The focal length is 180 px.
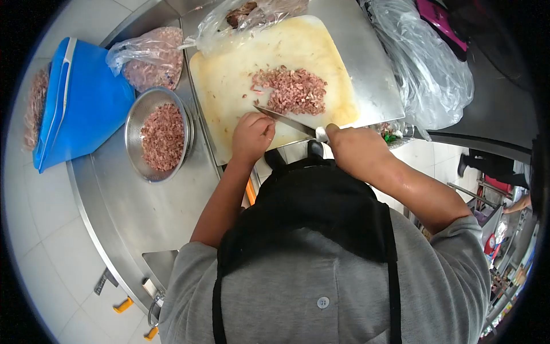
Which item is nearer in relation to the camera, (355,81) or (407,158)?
(355,81)

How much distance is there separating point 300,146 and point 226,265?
1.111 meters

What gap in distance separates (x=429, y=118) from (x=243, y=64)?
62.9cm

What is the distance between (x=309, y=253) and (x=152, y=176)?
44.2 centimetres

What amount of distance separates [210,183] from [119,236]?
0.607m

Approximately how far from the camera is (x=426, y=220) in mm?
205

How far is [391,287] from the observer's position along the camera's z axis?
0.119 metres

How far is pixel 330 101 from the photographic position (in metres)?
0.392

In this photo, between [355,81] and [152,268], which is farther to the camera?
[152,268]

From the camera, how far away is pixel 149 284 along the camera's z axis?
61.4cm

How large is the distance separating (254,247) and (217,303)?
0.308ft

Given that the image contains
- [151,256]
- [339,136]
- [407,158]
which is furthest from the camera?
[407,158]

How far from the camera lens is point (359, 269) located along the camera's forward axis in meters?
0.158

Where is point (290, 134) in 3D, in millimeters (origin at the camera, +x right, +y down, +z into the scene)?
(36, -109, 420)

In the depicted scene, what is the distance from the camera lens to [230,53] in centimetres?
36.5

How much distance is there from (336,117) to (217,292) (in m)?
0.433

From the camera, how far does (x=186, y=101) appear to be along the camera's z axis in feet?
1.428

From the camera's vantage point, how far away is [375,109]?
16.46 inches

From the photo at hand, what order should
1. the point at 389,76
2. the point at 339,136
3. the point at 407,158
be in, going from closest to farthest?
1. the point at 339,136
2. the point at 389,76
3. the point at 407,158

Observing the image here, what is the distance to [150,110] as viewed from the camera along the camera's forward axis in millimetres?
393

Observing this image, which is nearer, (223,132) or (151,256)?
(223,132)

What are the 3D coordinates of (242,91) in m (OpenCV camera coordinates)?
(-0.081, -0.215, 0.394)

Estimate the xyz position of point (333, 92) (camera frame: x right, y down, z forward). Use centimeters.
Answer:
(14.5, -21.5, 38.6)
